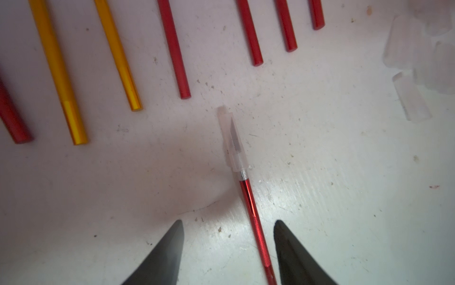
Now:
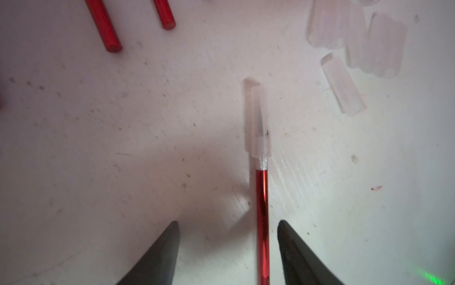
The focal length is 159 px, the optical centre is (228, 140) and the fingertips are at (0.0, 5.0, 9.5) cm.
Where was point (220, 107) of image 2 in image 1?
[318, 108]
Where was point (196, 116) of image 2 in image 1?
[300, 113]
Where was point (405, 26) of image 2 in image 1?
out of view
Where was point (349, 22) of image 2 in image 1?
[417, 49]
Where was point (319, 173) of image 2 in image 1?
[386, 167]
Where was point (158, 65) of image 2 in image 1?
[280, 76]
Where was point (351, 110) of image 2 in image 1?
[416, 118]
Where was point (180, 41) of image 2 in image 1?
[296, 60]
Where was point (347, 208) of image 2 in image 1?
[407, 200]
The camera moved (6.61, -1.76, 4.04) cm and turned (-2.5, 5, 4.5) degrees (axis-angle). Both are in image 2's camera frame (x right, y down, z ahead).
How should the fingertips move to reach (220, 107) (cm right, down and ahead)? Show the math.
Match in image 1: (318, 108)
Lens distortion: small
With the camera's turn undone = (318, 108) rotated by (2.5, -5, -4.5) degrees = (298, 96)
Disparity in x = 298 - 220 = 78 px
Pixels from centre = 298 - 228 = 70 px
Depth = (focal length · move right - pixels from centre · move ahead) / disparity = (159 · 6.61 - 70 · 4.04) / 78 = (1050.99 - 282.8) / 78 = 768.19 / 78 = 9.8 cm
Right of the camera ≈ -0.4 cm
Down from the camera ≈ -1.9 cm
From the fingertips = (right, down, depth) - fingertips = (-0.4, -1.9, 9.8) - (0.0, 5.0, 9.5) = (-0.4, -6.9, 0.3) cm
If I closed now, would that point be between the fingertips? no
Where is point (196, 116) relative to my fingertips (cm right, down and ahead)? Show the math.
Match in image 1: (300, 113)
Lens distortion: small
With the camera's turn undone = (300, 113) rotated by (2.5, -5, -4.5) degrees = (282, 102)
Disparity in x = 282 - 196 = 86 px
Pixels from centre = 282 - 228 = 54 px
Depth = (focal length · move right - pixels from centre · move ahead) / disparity = (159 · 6.61 - 54 · 4.04) / 86 = (1050.99 - 218.16) / 86 = 832.83 / 86 = 9.7 cm
Right of the camera ≈ -2.0 cm
Down from the camera ≈ -1.3 cm
From the fingertips = (right, down, depth) - fingertips = (-2.0, -1.3, 9.7) - (0.0, 5.0, 9.5) = (-2.0, -6.3, 0.2) cm
If I closed now, would that point be between the fingertips? no
